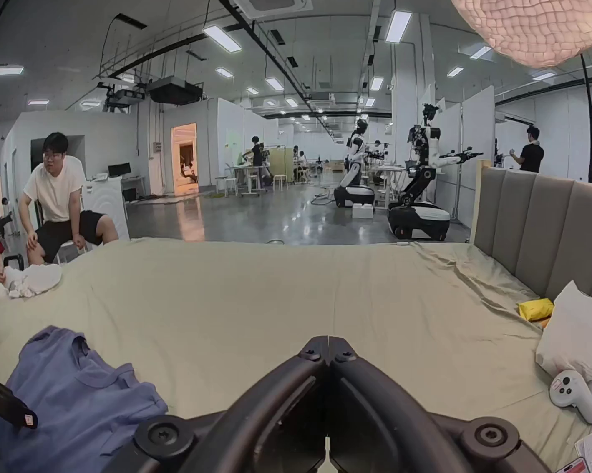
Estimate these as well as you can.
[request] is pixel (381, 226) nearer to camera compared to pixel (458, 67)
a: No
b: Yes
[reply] b
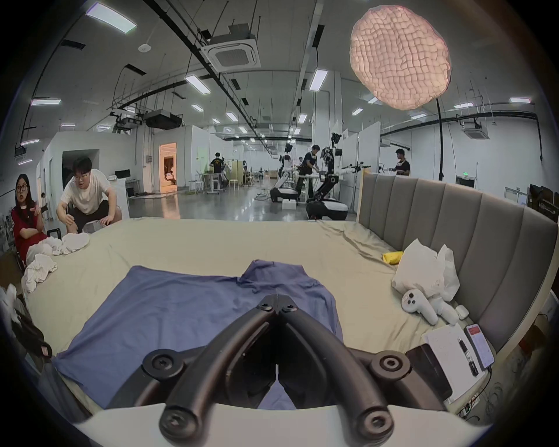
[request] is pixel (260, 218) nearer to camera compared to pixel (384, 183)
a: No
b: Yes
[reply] a
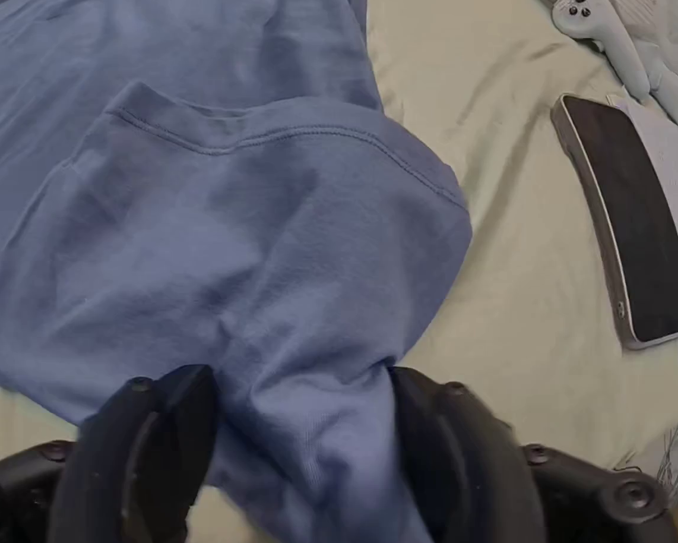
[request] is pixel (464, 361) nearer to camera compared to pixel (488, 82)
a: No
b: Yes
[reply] b
